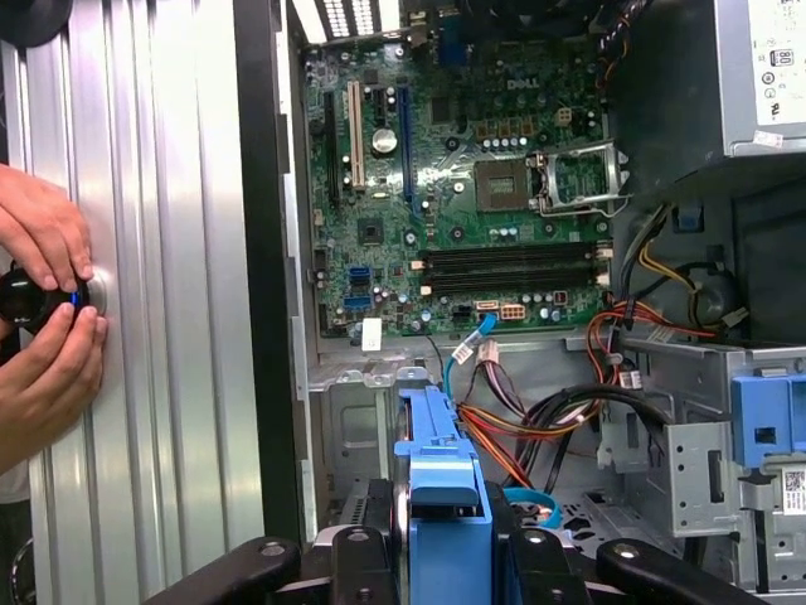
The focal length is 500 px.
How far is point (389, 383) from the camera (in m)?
0.271
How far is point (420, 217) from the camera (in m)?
0.410
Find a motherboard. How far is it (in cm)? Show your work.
Pixel: (435, 238)
Edge pixels: (454, 46), (463, 331)
Size in the image = sqrt((463 - 454)**2 + (331 - 46)**2) = 285 px
Physical size ~ 23.1 cm
Distance = focal length * physical size / size in the image = 500 * 23.1 / 285 = 40.5 cm
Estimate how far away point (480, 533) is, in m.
0.115
